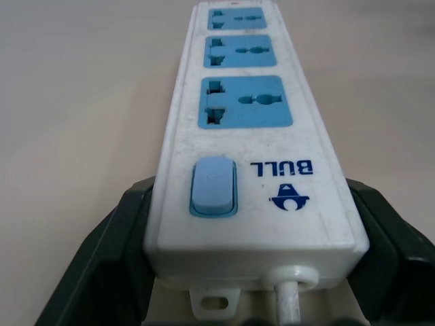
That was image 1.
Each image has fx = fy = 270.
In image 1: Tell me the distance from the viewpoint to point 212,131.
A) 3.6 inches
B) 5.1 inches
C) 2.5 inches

A

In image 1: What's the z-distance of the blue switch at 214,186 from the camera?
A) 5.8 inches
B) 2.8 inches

B

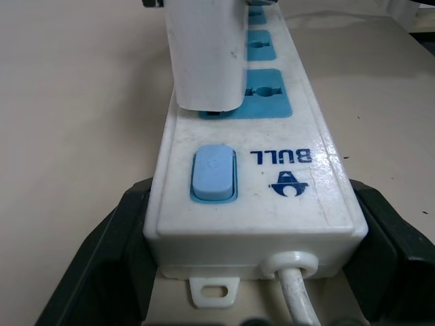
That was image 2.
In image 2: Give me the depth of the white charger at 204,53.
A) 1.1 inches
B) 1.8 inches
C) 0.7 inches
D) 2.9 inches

D

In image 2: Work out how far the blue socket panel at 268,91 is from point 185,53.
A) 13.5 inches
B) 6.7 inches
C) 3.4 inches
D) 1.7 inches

D

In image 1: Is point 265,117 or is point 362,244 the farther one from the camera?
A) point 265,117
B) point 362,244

A

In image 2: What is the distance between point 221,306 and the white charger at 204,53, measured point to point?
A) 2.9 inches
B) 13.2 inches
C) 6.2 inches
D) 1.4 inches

A

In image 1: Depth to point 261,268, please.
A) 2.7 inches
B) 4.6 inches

A

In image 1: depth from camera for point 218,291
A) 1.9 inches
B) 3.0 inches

B

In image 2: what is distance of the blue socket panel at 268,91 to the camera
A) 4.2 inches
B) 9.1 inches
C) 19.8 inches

A

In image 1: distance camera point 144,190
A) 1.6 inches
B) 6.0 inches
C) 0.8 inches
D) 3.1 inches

D

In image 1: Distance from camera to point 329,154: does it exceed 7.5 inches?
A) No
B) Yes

A

